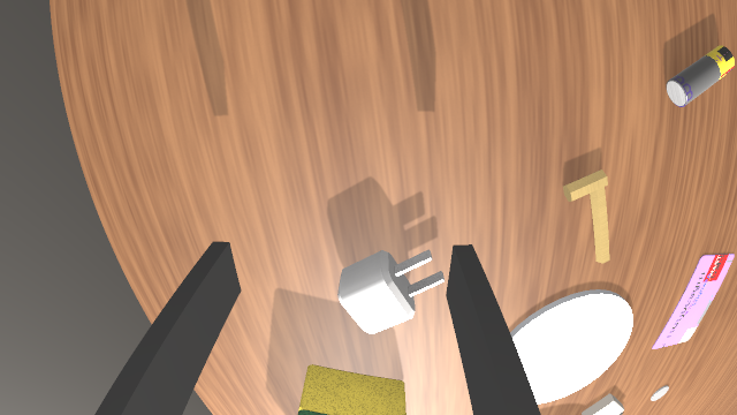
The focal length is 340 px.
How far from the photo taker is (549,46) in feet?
0.37

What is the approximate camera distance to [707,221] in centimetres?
14.2

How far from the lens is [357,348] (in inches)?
7.07

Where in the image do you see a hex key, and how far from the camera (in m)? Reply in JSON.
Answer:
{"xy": [598, 209], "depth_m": 0.133}

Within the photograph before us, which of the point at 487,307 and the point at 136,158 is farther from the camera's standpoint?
the point at 136,158

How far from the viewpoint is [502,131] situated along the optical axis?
129 millimetres

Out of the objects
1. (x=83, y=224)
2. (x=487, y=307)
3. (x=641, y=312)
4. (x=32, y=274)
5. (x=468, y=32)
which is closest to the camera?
(x=487, y=307)

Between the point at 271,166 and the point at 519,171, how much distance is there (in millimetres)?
105

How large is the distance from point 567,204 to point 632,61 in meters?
0.07

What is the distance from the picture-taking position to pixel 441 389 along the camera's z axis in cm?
19.5

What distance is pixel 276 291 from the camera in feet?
0.54

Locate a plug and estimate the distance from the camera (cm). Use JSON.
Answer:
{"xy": [606, 407], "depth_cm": 20.3}

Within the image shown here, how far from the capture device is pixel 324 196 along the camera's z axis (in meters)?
0.14

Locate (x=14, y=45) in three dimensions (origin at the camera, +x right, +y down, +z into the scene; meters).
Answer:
(-0.525, -0.240, 0.270)

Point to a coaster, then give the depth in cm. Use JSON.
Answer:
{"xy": [572, 341], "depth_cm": 17.3}

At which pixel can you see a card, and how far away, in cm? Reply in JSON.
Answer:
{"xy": [694, 300], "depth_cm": 16.7}

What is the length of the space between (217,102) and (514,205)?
0.13 metres

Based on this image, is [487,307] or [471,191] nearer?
[487,307]

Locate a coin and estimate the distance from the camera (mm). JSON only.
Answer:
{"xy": [660, 393], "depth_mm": 216}

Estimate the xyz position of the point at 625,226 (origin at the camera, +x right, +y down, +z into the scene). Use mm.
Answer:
(135, 10, 144)

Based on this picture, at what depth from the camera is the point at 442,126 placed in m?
0.13

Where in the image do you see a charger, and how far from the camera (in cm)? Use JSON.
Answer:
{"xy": [382, 289], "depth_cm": 13.2}

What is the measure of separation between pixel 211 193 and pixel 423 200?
0.307 feet
